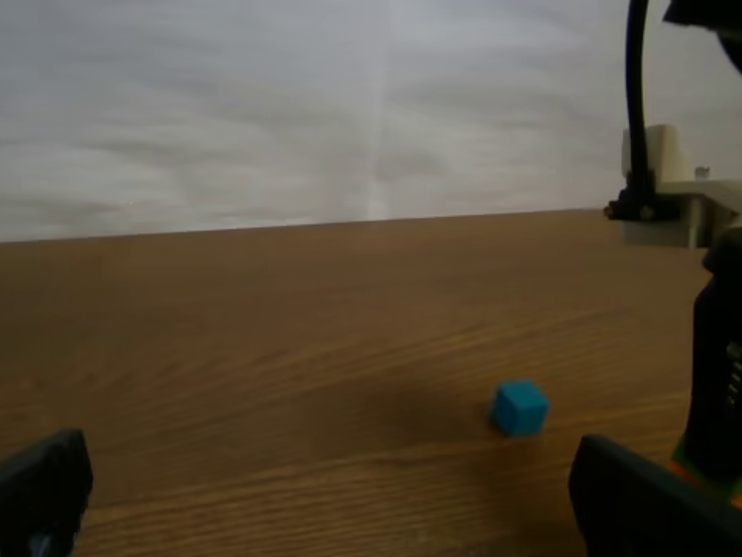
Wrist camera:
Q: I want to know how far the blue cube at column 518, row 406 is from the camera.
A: Around 0.34 m.
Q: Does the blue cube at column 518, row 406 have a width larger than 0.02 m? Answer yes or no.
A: Yes.
